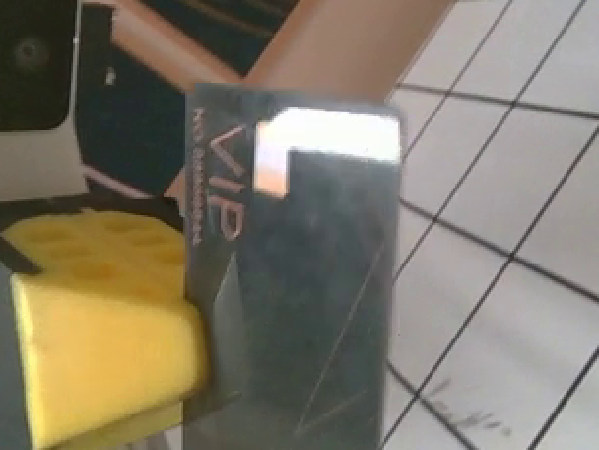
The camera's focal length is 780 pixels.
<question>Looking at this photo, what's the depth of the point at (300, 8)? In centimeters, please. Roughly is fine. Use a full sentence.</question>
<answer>The camera is separated from the point at (300, 8) by 76 centimeters.</answer>
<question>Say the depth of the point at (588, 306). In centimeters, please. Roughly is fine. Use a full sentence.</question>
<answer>The depth of the point at (588, 306) is 39 centimeters.</answer>
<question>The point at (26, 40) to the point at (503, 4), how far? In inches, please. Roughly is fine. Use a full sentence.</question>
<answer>distance from the point at (26, 40) to the point at (503, 4) is roughly 21 inches</answer>
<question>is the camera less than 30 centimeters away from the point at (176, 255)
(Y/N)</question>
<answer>Y</answer>
